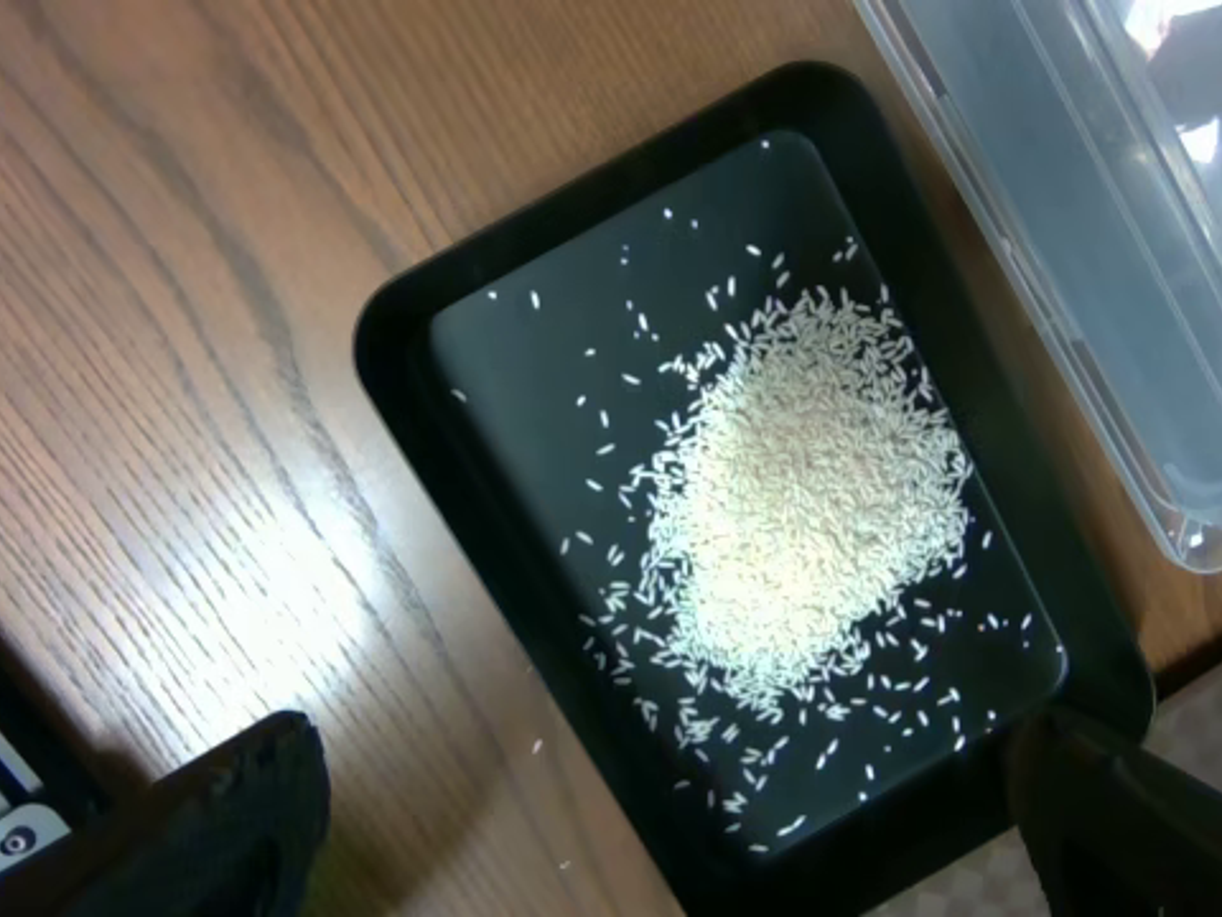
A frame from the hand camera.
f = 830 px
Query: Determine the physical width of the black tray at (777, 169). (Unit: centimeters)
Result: 19.8cm.
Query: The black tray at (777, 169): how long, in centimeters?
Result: 29.0cm.
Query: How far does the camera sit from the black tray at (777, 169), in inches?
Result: 11.8in.
